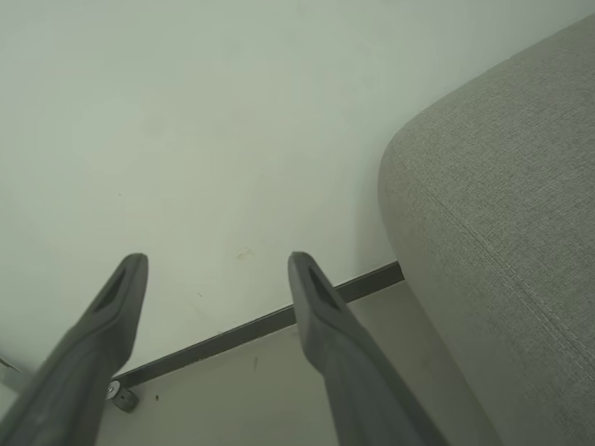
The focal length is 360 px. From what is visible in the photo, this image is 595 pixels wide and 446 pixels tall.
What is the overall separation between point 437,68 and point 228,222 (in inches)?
14.18

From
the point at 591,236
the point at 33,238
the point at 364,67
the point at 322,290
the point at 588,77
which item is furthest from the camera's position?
the point at 33,238

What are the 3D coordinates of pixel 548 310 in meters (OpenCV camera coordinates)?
(0.149, 0.052, 0.231)

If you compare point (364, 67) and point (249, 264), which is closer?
point (364, 67)

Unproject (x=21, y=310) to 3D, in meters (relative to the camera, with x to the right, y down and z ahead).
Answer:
(-0.568, 0.177, 0.629)

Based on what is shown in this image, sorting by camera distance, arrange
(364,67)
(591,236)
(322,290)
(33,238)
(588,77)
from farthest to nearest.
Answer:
(33,238), (364,67), (588,77), (591,236), (322,290)

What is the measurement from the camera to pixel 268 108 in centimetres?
50.1

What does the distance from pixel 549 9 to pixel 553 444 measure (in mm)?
486

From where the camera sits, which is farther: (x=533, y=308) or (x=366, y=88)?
(x=366, y=88)

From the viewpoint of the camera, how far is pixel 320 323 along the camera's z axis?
84mm

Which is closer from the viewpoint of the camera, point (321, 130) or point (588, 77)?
point (588, 77)

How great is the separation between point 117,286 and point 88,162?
507mm

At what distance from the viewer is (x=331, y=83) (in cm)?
49.5

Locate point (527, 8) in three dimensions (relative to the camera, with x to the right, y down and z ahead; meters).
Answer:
(0.269, -0.253, 0.476)

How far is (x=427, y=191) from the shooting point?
36.6 centimetres

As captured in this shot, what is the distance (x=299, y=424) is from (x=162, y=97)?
551 mm

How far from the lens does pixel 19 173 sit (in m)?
0.492

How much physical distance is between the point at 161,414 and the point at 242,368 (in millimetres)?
214

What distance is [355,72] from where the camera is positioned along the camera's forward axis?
1.614ft

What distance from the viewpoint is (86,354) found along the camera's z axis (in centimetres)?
6.5

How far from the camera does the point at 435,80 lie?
511 mm

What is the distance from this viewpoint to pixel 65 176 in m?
0.506

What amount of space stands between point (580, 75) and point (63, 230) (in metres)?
0.684
